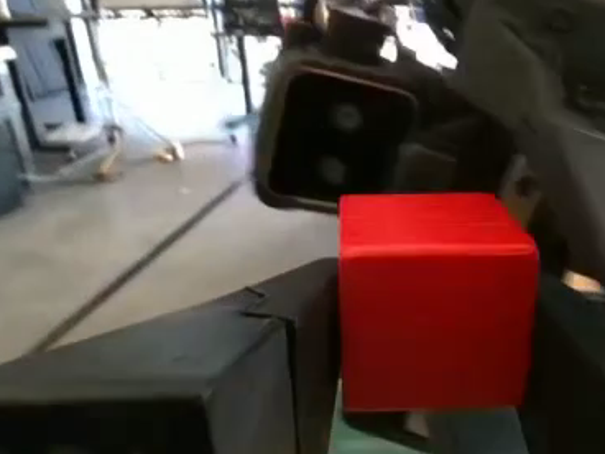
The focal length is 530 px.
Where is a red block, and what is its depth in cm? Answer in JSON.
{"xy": [438, 260], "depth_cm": 7.6}
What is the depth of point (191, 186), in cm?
329.6
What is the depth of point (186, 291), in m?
2.228
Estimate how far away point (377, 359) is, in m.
0.084
